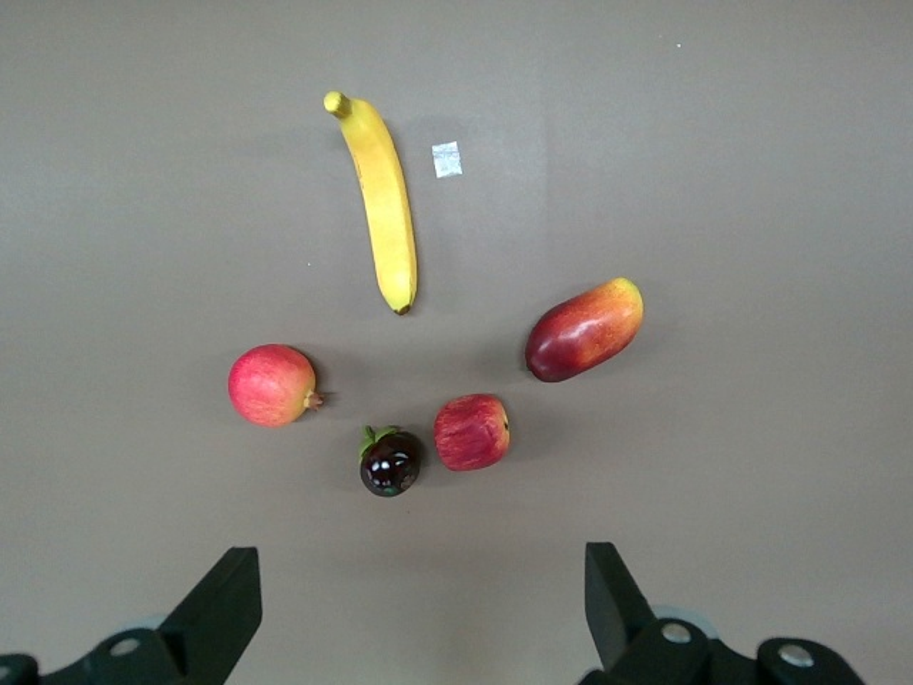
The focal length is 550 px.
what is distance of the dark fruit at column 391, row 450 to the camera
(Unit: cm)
About 53 centimeters.
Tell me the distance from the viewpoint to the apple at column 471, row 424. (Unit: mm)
Roughly 501 millimeters.
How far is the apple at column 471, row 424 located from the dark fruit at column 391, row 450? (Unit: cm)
~8 centimeters
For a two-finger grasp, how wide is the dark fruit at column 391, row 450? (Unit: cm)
Approximately 6 centimeters.
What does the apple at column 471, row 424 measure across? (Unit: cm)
That'd be about 7 centimeters.
